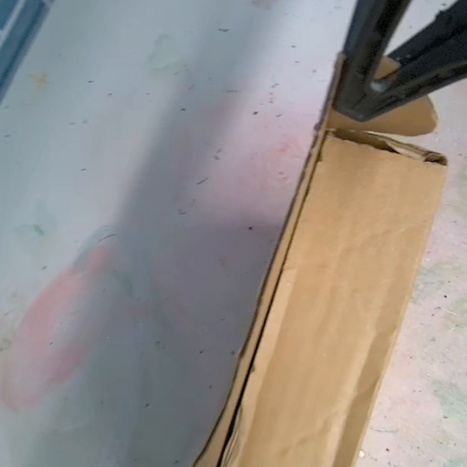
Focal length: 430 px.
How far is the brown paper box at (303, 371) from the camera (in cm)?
17.0
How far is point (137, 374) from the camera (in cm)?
36.2
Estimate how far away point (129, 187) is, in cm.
39.4
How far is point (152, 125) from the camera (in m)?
0.398
